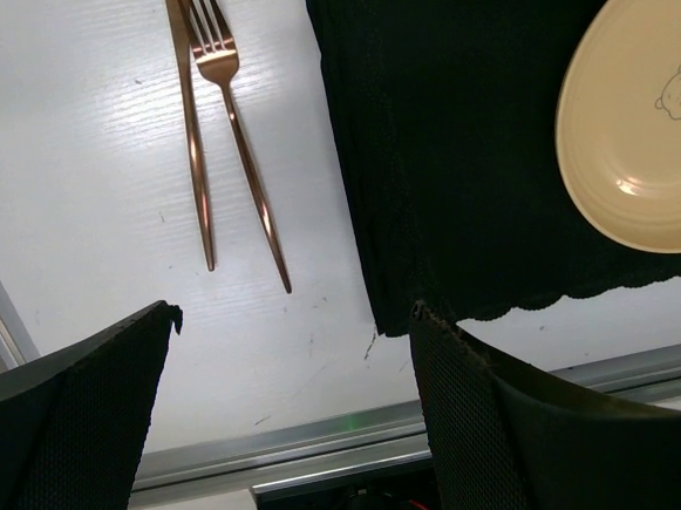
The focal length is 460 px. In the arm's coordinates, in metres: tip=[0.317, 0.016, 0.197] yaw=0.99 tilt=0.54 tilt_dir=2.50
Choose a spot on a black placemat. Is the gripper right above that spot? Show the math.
Black placemat: pixel (444, 65)
Spot straight below the gripper: (290, 193)
Error right in the image ≈ 0.099 m
Error up in the image ≈ 0.085 m
Image right, in the arm's axes = (cos(yaw), sin(yaw)) = (cos(0.99), sin(0.99)) = (0.549, 0.836)
Image up, in the arm's axes = (-sin(yaw), cos(yaw)) = (-0.836, 0.549)
Move = error right × image right + error up × image up = 0.099 × (0.549, 0.836) + 0.085 × (-0.836, 0.549) = (-0.017, 0.129) m
Target = tip + move = (0.317, 0.016) + (-0.017, 0.129) = (0.300, 0.145) m
Distance to move = √((-0.017)² + 0.129²) = 0.130 m
Lined up (within 0.02 m)? 0.130 ≥ 0.02, so no
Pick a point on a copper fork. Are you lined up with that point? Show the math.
Copper fork: pixel (216, 54)
Spot straight below the gripper: (290, 193)
Error right in the image ≈ -0.046 m
Error up in the image ≈ 0.090 m
Image right, in the arm's axes = (cos(yaw), sin(yaw)) = (cos(0.99), sin(0.99)) = (0.549, 0.836)
Image up, in the arm's axes = (-sin(yaw), cos(yaw)) = (-0.836, 0.549)
Move = error right × image right + error up × image up = -0.046 × (0.549, 0.836) + 0.090 × (-0.836, 0.549) = (-0.100, 0.011) m
Target = tip + move = (0.317, 0.016) + (-0.100, 0.011) = (0.217, 0.027) m
Distance to move = √((-0.100)² + 0.011²) = 0.101 m
Lined up (within 0.02 m)? 0.101 ≥ 0.02, so no
